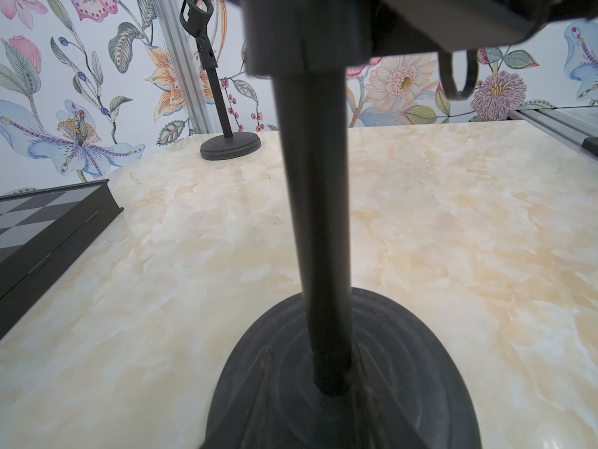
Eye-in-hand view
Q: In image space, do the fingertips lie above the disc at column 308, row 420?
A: Yes.
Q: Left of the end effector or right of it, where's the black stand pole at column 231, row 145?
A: I'm going with left.
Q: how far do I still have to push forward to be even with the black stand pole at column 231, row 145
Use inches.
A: Approx. 15.5 inches.
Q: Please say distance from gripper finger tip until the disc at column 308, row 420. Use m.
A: The fingertips are 0.019 metres from the disc at column 308, row 420.
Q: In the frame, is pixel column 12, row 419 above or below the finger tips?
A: In the frame, pixel column 12, row 419 is below the finger tips.
